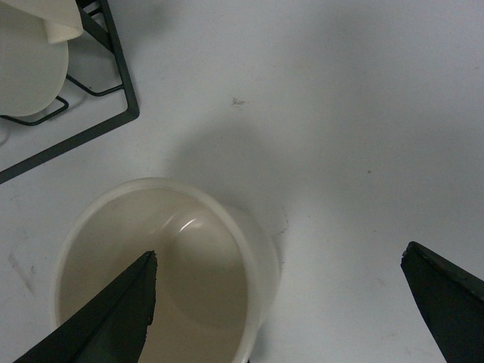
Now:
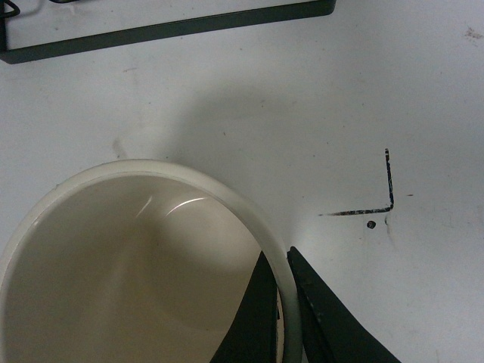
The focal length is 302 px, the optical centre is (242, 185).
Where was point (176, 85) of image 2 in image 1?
[45, 200]
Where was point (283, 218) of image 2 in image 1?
hidden
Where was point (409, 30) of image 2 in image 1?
[193, 112]
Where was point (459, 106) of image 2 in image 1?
[239, 159]
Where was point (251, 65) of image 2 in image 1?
[91, 171]
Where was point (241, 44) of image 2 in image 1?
[83, 157]
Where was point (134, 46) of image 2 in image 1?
[15, 179]
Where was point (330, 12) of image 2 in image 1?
[138, 115]
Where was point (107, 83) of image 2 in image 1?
[0, 211]
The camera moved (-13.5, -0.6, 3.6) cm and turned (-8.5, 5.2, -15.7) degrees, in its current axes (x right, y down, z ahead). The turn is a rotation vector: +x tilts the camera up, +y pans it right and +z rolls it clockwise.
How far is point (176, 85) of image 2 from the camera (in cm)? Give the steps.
In image 1: (45, 200)
Lens distortion: small
Corrected for the turn = (45, 200) rotated by (8.5, -5.2, 15.7) degrees = (10, 92)
Parallax in x = 10 - 176 = -166 px
Pixels from centre = 10 - 242 = -232 px
Depth = (focal length * move right - pixels from centre * move ahead) / parallax = (302 * (-13.5) - (-232) * 3.6) / (-166) = (-4077 - (-835.2)) / (-166) = -3241.8 / (-166) = 19.5 cm
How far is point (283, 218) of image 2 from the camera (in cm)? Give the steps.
In image 1: hidden, so can't triangulate
Depth ≈ 17.7 cm
